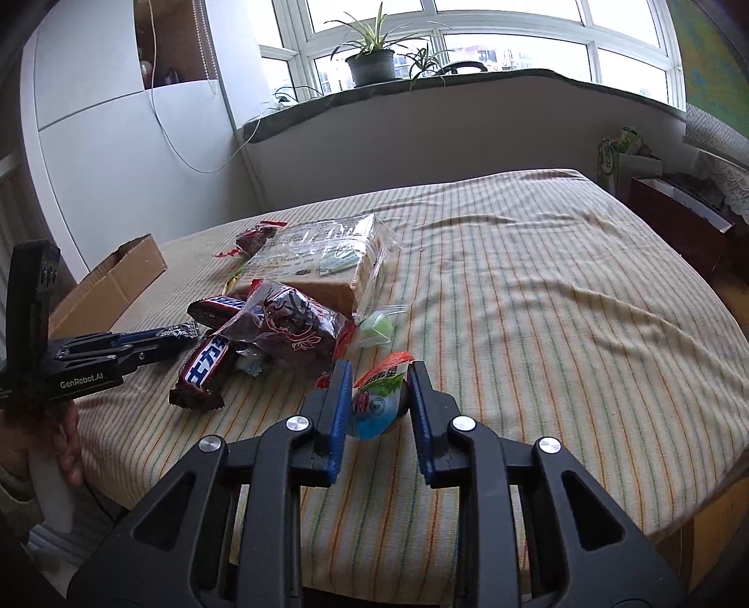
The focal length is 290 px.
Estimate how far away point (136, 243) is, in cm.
35.8
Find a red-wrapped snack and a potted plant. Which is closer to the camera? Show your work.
Red-wrapped snack: pixel (300, 332), depth ≈ 14.1 cm
Potted plant: pixel (373, 66), depth ≈ 61.8 cm
Comparison: 14.1 < 61.8
Answer: red-wrapped snack
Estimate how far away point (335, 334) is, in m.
0.145
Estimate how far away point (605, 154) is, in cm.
54.2
